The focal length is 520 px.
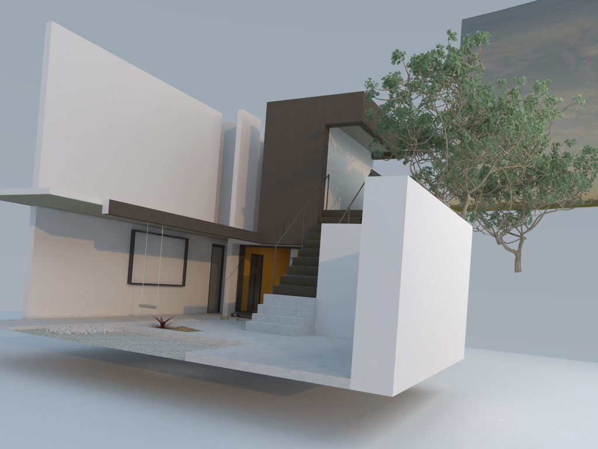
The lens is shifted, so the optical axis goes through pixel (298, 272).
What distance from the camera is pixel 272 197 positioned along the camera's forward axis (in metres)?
13.5

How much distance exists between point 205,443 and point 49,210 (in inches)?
271

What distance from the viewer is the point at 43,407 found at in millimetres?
6402

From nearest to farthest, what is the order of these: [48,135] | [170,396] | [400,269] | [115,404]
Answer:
[400,269], [115,404], [170,396], [48,135]

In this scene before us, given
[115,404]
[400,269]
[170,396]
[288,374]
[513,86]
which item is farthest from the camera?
[513,86]

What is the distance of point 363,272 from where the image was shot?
18.6 ft

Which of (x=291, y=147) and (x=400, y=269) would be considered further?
(x=291, y=147)

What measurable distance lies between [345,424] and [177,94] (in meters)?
10.0

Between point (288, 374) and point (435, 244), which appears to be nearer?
point (288, 374)

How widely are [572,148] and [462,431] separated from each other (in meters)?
17.7

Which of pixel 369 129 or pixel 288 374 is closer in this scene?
pixel 288 374

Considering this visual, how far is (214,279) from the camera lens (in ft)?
49.8

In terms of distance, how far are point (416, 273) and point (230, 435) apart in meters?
2.83

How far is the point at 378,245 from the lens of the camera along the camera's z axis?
5616mm

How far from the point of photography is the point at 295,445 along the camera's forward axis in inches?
222

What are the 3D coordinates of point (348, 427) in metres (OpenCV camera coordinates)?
(0.63, 1.94, 6.49)

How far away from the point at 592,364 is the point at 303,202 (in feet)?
32.5

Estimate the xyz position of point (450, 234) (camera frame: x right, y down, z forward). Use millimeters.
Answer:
(2231, -567, 7589)

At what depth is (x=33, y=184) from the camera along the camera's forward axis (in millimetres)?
10046

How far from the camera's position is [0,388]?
718 centimetres

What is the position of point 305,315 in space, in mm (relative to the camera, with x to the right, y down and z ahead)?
(131, 834, 10082)

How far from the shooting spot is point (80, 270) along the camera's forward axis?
10.9 meters

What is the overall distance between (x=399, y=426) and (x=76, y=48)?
9615mm
